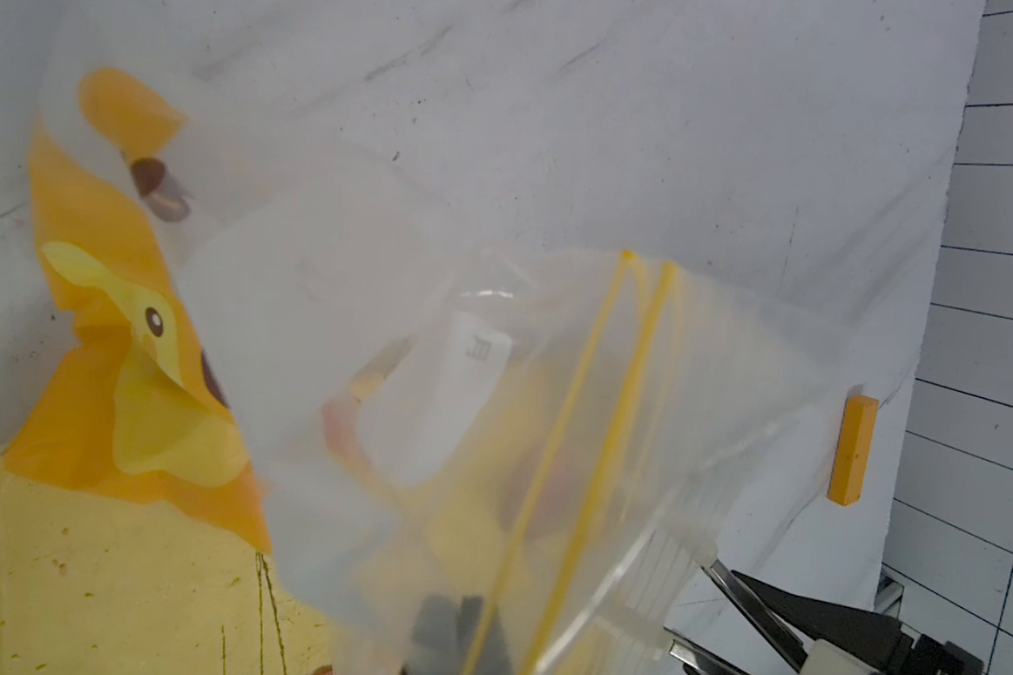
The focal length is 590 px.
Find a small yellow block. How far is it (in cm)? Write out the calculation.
Location: (862, 408)
Opposite edges: (842, 505), (864, 396)
Size in the image = √((864 - 842)² + (505 - 396)²) = 111 px
Actual size ≈ 9.6 cm
Distance = focal length × actual size / size in the image = 590 × 9.6 / 111 = 51.0 cm
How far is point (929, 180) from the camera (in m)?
0.537
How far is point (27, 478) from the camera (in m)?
0.189
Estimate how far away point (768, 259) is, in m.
0.412
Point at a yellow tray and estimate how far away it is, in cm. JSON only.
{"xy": [142, 641], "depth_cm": 22.0}
